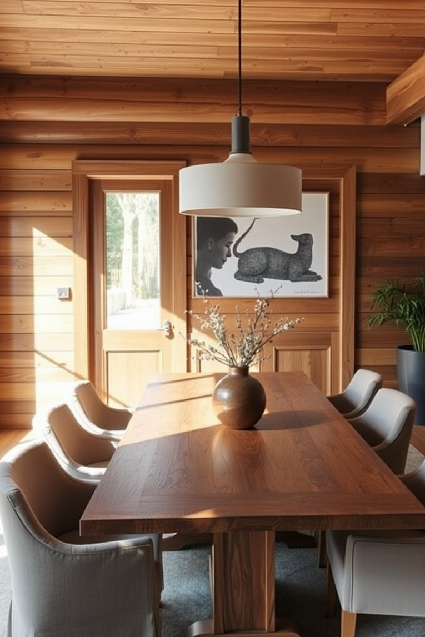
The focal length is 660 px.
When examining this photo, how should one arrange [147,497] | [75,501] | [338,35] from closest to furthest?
[147,497], [75,501], [338,35]

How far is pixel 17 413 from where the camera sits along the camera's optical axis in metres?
5.60

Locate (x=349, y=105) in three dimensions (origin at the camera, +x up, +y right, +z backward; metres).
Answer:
(1.74, 1.12, -5.31)

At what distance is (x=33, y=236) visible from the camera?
5481 mm

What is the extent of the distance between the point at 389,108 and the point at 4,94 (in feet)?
10.2

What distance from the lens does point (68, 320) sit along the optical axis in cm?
554

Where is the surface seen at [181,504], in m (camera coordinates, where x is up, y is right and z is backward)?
(-0.57, -0.09, -2.02)

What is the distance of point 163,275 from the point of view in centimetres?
557

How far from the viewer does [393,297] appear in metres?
5.50

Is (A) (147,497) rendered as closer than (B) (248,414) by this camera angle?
Yes

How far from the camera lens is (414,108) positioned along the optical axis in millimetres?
4800

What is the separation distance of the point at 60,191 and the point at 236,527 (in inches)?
162

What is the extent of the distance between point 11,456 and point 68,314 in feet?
10.8

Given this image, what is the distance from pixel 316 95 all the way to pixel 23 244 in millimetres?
2704

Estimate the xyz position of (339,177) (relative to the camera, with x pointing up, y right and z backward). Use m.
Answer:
(1.18, 1.06, -5.46)

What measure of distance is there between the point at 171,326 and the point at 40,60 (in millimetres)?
2327

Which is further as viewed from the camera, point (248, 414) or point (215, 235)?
point (215, 235)

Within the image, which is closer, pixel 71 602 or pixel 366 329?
pixel 71 602

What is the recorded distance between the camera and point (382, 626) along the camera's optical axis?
2.60 m

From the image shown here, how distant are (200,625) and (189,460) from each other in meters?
0.60

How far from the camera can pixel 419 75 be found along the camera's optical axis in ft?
15.1

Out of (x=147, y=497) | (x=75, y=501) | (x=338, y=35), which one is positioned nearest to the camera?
(x=147, y=497)

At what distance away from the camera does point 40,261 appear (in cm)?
550
